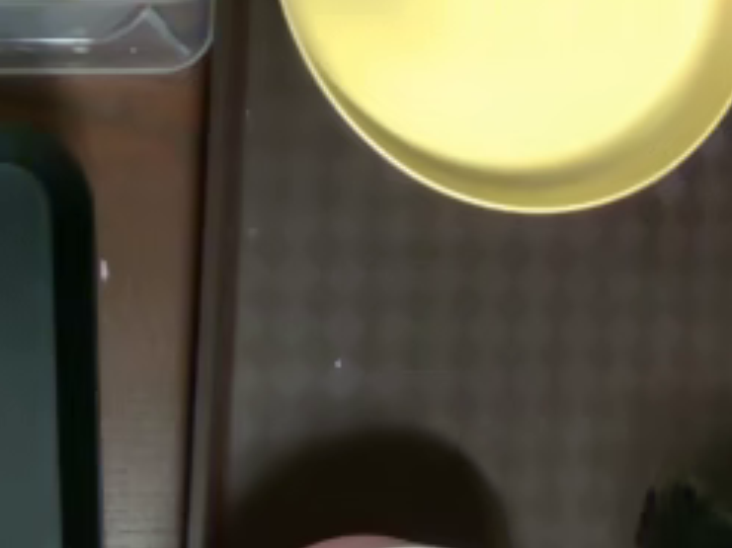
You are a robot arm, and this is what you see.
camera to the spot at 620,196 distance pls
~14 inches.
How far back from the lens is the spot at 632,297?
~15 inches.
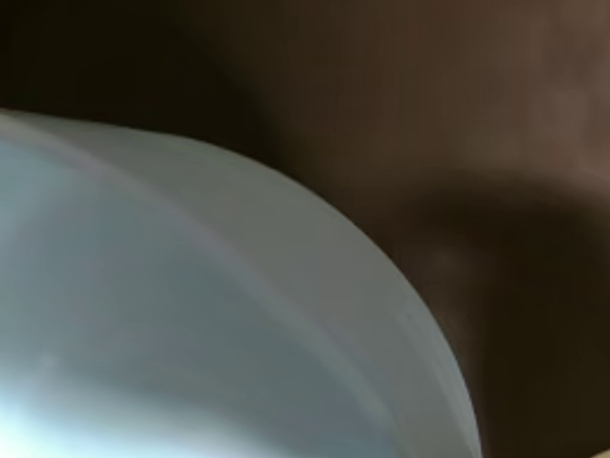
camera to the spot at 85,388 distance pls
~5 inches.
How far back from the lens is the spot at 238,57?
~6 inches.
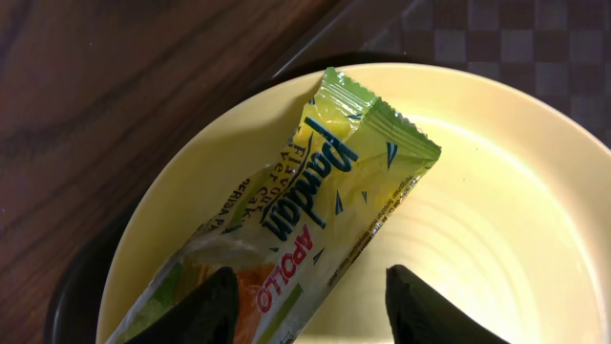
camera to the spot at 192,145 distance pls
~4 inches.
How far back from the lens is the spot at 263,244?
~4 inches.
